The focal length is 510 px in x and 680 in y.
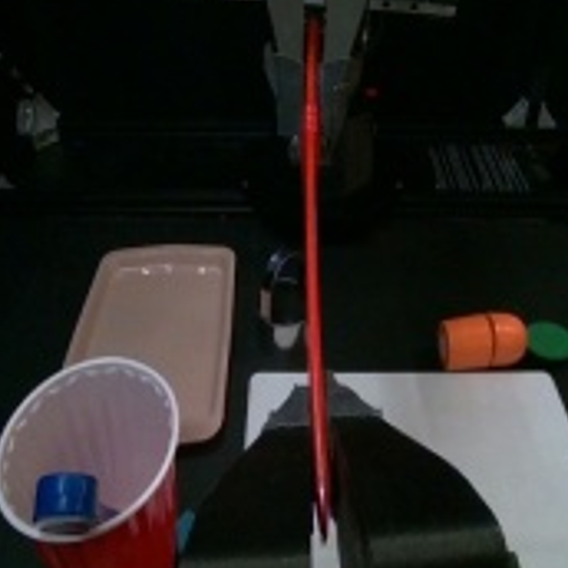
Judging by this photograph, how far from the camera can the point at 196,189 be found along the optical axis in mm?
697

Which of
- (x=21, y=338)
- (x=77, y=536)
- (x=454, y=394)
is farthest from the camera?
(x=21, y=338)

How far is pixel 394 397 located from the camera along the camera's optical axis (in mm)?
437

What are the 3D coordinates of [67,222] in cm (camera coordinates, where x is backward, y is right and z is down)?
(-66.6, -27.7, -5.8)

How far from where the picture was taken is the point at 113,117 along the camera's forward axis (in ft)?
2.803

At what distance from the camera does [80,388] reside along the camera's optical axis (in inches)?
11.83

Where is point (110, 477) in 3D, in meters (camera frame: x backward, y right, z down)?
(-0.323, -0.110, 0.093)

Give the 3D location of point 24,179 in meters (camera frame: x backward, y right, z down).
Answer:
(-0.759, -0.378, -0.113)

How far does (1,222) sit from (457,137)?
652 millimetres

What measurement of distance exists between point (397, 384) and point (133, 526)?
0.269 meters

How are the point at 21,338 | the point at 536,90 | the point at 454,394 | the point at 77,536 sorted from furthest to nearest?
1. the point at 536,90
2. the point at 21,338
3. the point at 454,394
4. the point at 77,536

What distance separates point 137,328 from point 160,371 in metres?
0.060

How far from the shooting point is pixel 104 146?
0.828 m

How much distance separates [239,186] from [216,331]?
24.3 centimetres

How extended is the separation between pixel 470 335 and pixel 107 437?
30.8 cm

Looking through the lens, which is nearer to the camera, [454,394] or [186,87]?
[454,394]

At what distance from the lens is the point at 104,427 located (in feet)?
1.024

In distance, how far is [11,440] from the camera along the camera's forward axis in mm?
266

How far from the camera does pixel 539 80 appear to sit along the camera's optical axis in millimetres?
787

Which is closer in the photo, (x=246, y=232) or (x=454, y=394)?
(x=454, y=394)

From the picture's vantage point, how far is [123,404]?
306 millimetres

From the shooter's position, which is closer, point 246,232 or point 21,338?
point 21,338

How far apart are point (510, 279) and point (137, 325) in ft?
1.305
